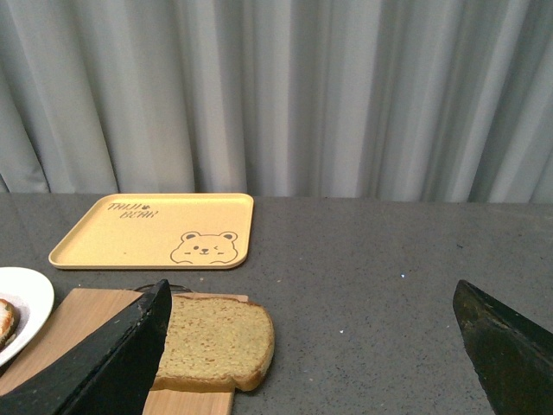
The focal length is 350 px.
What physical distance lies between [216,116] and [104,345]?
0.623 m

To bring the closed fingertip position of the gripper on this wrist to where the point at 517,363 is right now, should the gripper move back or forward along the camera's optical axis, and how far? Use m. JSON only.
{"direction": "back", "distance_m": 0.024}

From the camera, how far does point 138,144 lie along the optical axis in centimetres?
67.2

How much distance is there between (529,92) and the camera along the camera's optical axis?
0.604m

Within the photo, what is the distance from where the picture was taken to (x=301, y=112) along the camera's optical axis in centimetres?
66.4

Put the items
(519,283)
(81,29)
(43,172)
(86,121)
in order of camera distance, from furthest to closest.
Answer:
(43,172) > (86,121) > (81,29) > (519,283)

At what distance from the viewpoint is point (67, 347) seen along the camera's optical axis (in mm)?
382

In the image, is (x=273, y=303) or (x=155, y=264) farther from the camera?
(x=155, y=264)

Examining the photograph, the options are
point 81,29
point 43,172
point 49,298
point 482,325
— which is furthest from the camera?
point 43,172

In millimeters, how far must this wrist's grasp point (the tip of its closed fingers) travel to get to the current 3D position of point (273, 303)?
375

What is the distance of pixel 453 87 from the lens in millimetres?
627

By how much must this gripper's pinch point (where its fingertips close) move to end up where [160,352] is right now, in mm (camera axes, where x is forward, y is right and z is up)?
(-9, -39, -15)

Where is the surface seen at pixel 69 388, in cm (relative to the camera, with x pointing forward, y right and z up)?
(6.1, -3.7, -3.2)

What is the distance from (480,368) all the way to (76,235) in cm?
65.9

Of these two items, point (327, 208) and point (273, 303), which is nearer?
point (273, 303)

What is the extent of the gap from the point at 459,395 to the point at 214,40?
0.605m

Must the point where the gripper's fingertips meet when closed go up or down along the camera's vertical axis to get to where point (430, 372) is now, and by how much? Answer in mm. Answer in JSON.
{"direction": "down", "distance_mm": 151}

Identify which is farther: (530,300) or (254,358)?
(530,300)

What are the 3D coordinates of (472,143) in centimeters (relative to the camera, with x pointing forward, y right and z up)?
(65.4, 37.4, 13.2)

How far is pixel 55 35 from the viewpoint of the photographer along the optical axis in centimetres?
56.1

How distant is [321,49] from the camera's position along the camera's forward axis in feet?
2.029

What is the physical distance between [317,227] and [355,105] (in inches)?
9.34

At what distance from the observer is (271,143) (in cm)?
70.0

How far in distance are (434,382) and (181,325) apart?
28.4cm

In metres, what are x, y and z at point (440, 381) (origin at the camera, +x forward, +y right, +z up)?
(0.360, 0.172, -0.179)

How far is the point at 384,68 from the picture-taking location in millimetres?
616

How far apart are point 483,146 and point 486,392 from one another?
692 millimetres
